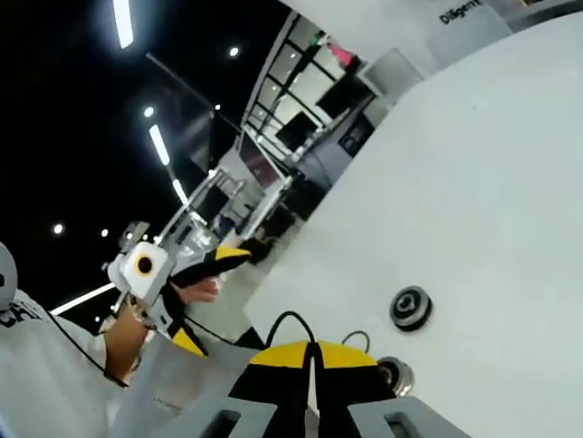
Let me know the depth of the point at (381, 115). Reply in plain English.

Approximately 6.6 feet.

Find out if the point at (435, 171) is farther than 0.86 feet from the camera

Yes

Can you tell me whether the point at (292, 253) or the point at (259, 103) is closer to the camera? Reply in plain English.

The point at (292, 253), I think.

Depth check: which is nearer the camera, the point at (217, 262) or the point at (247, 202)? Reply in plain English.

Pretty sure it's the point at (217, 262).

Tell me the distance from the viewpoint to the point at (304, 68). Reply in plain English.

Estimated at 10.5 feet.

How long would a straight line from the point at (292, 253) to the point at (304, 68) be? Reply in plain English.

Best guess: 11.7 feet.

